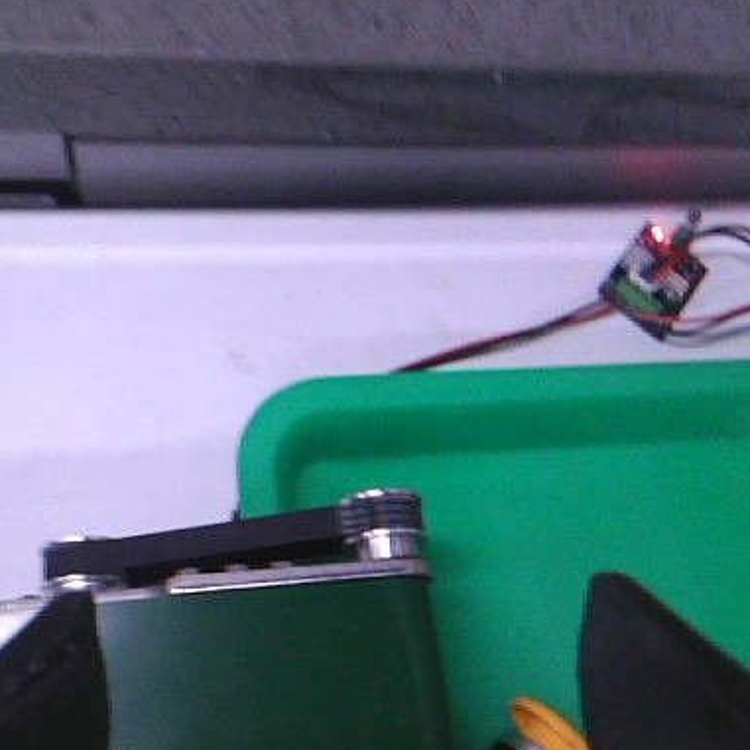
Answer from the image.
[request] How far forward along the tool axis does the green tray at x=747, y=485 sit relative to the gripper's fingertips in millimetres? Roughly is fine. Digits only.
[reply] 259
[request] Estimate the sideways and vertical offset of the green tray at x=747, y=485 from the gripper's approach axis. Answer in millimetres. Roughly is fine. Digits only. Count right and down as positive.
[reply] 161, 102
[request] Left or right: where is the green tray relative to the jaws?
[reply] right
